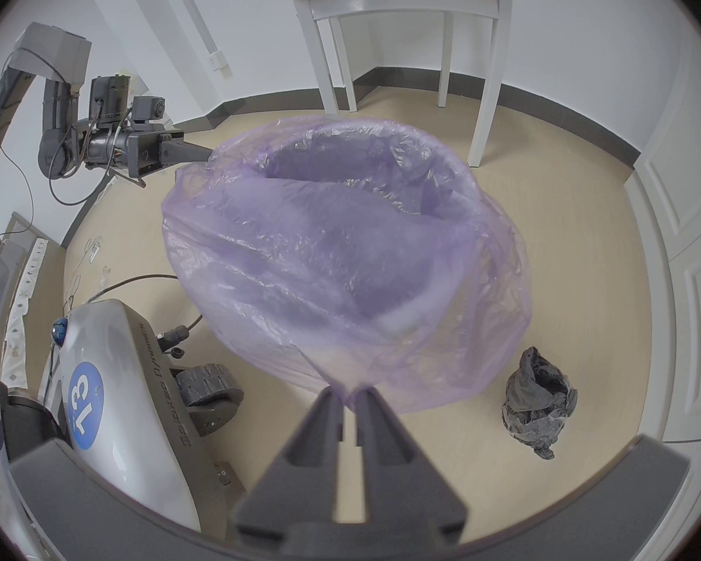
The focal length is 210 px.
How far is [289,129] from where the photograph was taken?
0.171 metres

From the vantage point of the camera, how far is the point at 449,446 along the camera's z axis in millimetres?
252

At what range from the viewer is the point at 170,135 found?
178 millimetres

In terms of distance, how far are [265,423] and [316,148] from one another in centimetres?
40.7

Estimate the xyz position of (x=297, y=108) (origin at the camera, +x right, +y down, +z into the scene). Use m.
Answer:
(-0.224, -0.734, 0.735)

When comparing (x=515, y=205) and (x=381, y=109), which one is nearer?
(x=515, y=205)

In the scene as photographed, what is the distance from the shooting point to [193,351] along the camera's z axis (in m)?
0.378

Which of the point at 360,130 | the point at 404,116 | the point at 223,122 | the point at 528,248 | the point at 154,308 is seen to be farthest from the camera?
the point at 223,122

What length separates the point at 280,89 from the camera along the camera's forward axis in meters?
0.673

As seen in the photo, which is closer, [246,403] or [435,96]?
[246,403]

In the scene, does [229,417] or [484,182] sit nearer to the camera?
[229,417]

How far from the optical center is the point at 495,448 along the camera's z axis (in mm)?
234

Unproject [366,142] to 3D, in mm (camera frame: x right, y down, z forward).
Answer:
(15, -125, 171)

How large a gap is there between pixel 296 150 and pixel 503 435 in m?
0.468

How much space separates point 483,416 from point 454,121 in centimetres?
79.1

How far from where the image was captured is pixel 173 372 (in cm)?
23.4

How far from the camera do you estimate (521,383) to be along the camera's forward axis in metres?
0.164

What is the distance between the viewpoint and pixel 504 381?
10.75 inches

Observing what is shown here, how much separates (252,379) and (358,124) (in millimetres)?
408

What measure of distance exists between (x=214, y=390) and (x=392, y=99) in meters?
1.023

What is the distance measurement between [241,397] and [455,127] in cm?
88.2

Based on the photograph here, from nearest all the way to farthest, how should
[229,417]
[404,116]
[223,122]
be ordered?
[229,417] → [404,116] → [223,122]

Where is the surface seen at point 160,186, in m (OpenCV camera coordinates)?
(-0.887, -0.436, 0.723)
